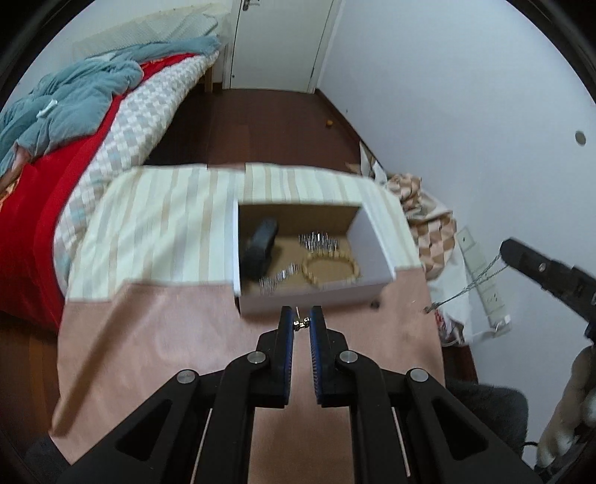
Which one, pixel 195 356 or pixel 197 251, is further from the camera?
pixel 197 251

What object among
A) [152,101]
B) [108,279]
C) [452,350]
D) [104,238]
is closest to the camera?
[108,279]

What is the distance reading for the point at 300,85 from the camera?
1.848 meters

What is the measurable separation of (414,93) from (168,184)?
1.151 meters

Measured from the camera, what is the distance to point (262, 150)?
3.905 feet

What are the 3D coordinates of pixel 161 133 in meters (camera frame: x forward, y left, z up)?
(0.504, 0.399, 0.344)

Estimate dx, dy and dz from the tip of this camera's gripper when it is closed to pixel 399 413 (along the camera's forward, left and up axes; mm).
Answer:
(-69, -36, -23)

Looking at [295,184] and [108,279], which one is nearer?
[108,279]

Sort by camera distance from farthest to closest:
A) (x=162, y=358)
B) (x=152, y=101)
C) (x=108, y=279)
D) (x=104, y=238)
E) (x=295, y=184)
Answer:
(x=152, y=101), (x=295, y=184), (x=104, y=238), (x=108, y=279), (x=162, y=358)

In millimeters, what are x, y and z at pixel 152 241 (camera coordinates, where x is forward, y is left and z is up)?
(275, 209, 16)

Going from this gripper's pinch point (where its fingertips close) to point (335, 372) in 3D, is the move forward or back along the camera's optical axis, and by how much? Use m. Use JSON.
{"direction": "back", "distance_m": 0.056}

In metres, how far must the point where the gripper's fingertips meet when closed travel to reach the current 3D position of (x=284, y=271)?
0.175

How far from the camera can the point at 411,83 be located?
0.820m

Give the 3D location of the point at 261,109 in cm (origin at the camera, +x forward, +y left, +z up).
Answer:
(151.6, 29.9, 112.5)

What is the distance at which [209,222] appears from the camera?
0.312 metres

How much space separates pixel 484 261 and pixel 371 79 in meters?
1.263

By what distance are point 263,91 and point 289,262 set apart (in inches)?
85.55

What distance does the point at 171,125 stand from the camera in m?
1.205

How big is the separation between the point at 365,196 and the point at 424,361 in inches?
12.33

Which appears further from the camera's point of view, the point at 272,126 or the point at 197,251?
the point at 272,126

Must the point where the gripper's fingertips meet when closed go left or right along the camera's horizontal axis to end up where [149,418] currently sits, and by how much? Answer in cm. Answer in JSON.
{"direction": "left", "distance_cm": 4.5}

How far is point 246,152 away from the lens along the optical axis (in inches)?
45.35

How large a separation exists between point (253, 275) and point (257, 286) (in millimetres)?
16

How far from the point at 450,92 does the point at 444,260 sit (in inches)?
28.15

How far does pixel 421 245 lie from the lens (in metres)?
0.735

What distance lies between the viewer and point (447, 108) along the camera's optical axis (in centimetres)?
66.8

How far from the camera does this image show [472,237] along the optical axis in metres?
0.689
